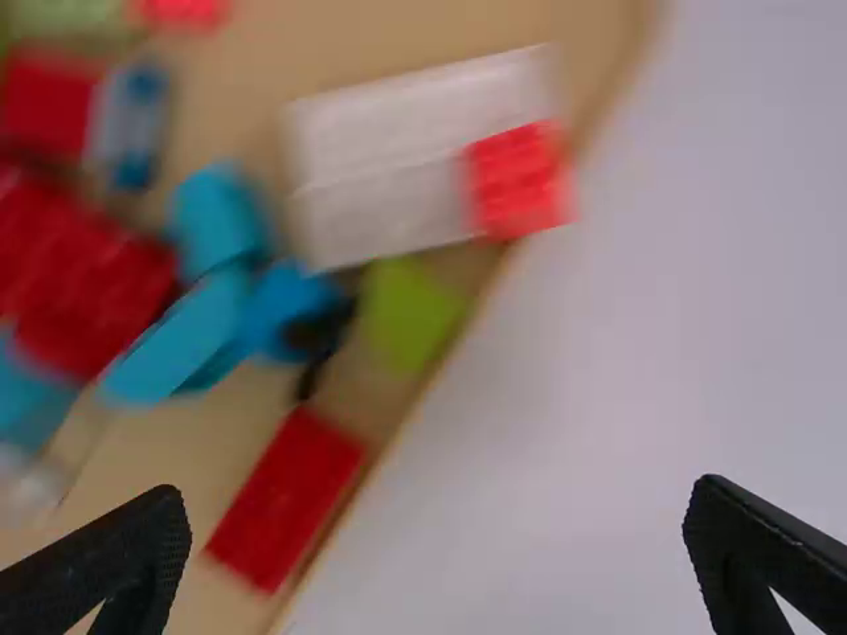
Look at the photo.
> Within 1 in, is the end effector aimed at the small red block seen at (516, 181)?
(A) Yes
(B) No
(B) No
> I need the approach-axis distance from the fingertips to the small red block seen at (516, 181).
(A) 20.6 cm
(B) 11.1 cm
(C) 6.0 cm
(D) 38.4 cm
(B) 11.1 cm
